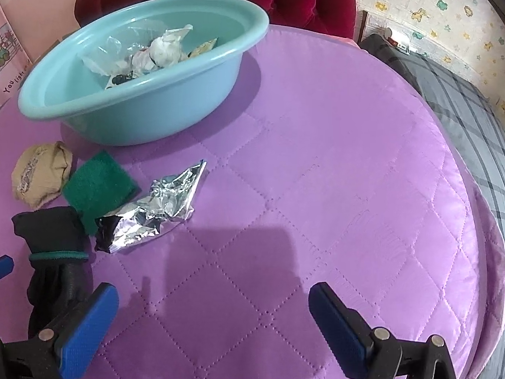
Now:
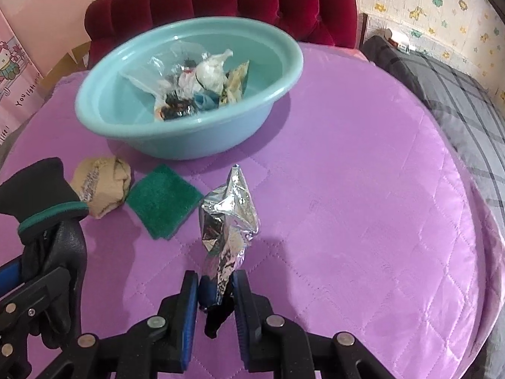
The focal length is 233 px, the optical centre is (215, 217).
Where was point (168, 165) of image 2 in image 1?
[108, 152]
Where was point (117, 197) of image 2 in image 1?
[53, 187]
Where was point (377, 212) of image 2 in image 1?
[358, 216]
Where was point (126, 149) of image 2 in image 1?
[74, 138]
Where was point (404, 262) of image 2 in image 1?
[389, 282]
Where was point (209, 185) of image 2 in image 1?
[149, 176]
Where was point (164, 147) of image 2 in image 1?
[94, 130]
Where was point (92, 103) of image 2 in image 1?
[39, 87]
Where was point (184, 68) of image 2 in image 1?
[143, 47]
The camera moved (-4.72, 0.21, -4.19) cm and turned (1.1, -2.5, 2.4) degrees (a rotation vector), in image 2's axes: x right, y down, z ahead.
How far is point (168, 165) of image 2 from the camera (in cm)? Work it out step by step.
Match in image 1: (108, 152)
Lens distortion: too large to triangulate
Depth by eye ≈ 26.9 cm
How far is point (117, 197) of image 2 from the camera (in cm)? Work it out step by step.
Match in image 1: (53, 187)
Lens distortion: too large to triangulate
Depth by eye ≈ 24.2 cm
